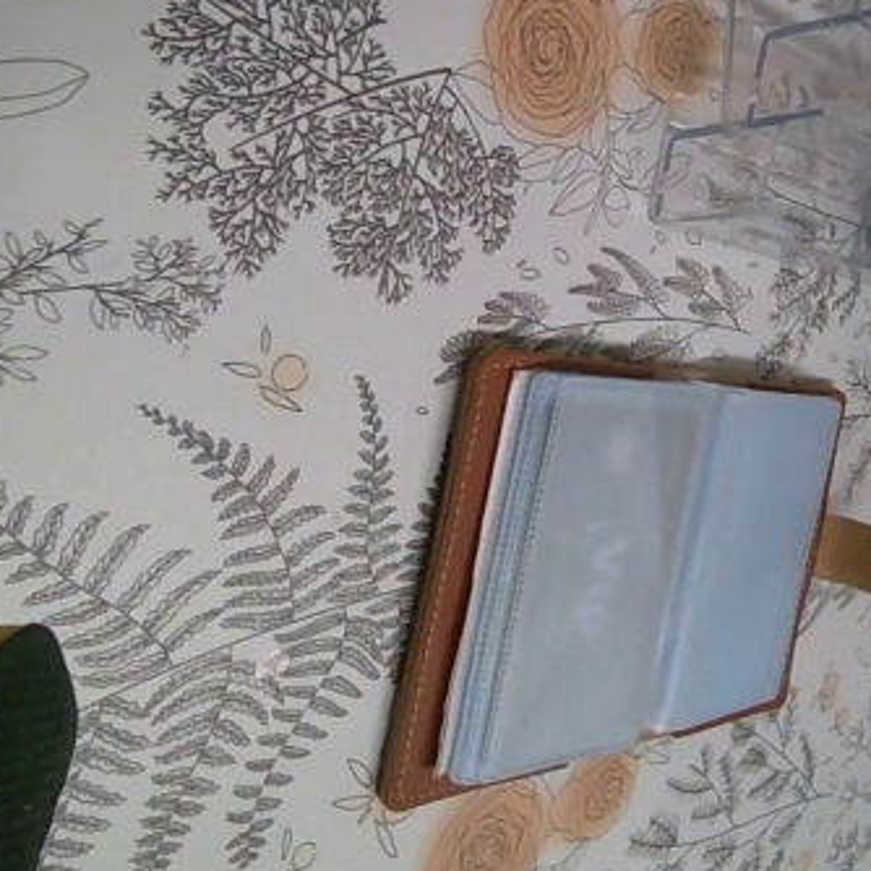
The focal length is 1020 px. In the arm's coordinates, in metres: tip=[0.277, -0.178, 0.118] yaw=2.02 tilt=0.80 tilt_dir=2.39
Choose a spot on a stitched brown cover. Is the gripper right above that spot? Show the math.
Stitched brown cover: at (410, 778)
Spot straight below the gripper: (112, 425)
Error right in the image ~ 0.054 m
Error up in the image ~ -0.091 m
Image right, in the arm's axes = (cos(yaw), sin(yaw)) = (cos(2.02), sin(2.02)) = (-0.434, 0.901)
Image up, in the arm's axes = (-sin(yaw), cos(yaw)) = (-0.901, -0.434)
Move = error right * image right + error up * image up = 0.054 * (-0.434, 0.901) + (-0.091) * (-0.901, -0.434) = (0.059, 0.088) m
Target = tip + move = (0.277, -0.178) + (0.059, 0.088) = (0.336, -0.090) m
Length of the move = sqrt(0.059**2 + 0.088**2) = 0.106 m
Lined up (within 0.02 m)? 0.106 >= 0.02, so no
